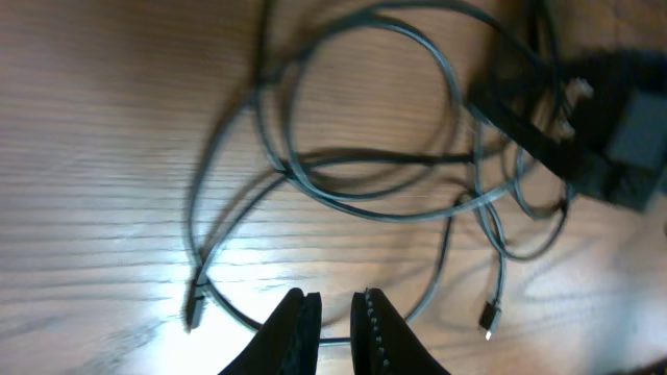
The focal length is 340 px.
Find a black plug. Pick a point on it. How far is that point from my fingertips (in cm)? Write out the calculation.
Where the fingertips would meet: pixel (332, 308), depth ≈ 9.5 cm
Black plug: pixel (490, 319), depth ≈ 27.9 cm
Ahead = object depth − fingertip depth = 27.9 − 9.5 = 18.4 cm
Right of the fingertips ≈ 12.9 cm
Down from the fingertips ≈ 7.5 cm
Total distance = √(ahead² + right² + down²) = √(18.4² + 12.9² + 7.5²) = 23.7 cm
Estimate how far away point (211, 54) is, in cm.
15.6
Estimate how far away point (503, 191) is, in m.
0.254
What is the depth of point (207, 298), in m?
0.183
